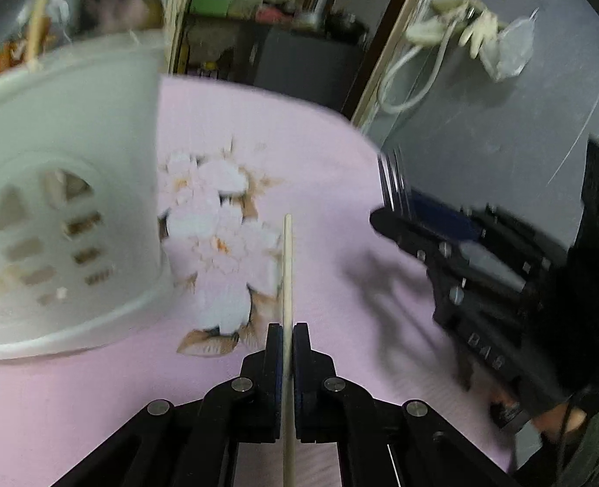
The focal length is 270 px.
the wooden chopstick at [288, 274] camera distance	14.8 cm
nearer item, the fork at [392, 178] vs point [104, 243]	point [104, 243]
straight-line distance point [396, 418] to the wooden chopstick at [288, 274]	9.8 cm
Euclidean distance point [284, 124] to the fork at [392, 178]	23.6 cm
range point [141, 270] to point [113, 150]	6.0 cm
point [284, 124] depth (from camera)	34.1 cm
